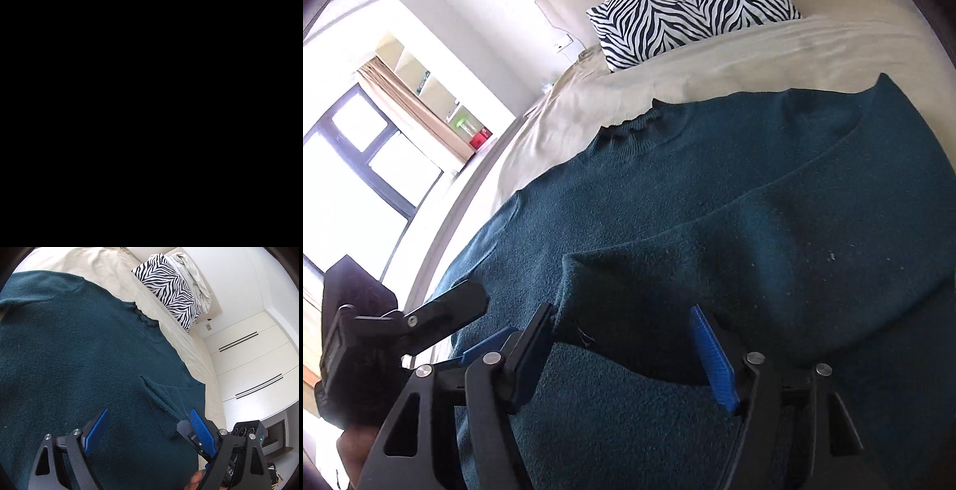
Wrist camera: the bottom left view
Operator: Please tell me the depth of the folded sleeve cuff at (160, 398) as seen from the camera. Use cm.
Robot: Maybe 20.2 cm.
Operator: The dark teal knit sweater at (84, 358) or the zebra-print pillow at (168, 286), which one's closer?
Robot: The nearer one is the dark teal knit sweater.
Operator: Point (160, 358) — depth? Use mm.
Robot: Approximately 282 mm.
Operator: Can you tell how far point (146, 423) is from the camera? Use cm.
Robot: It's 17.2 cm away.
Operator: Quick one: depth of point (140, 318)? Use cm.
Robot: Around 26.8 cm.
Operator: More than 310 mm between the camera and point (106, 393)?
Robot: no
